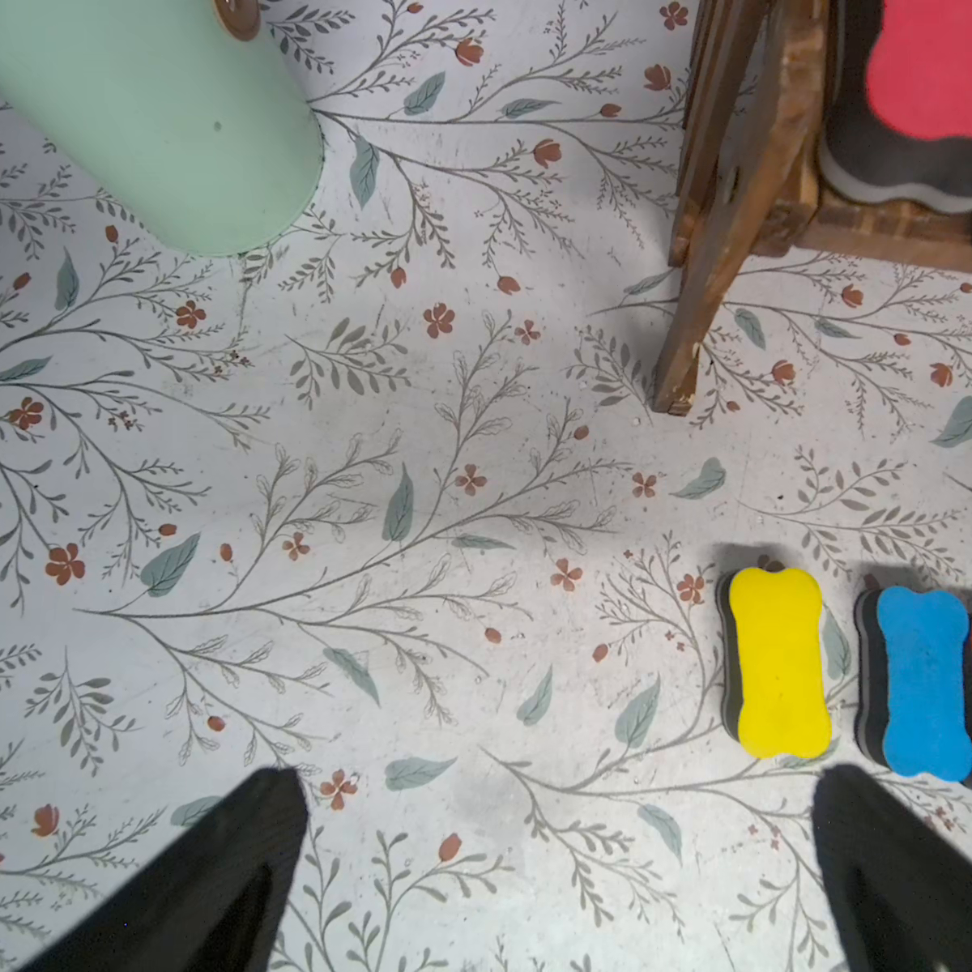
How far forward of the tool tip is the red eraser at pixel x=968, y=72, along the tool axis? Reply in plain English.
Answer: For the fingertips to be even with the red eraser at pixel x=968, y=72, the arm must advance 5.8 cm.
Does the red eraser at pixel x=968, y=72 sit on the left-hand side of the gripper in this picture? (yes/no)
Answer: no
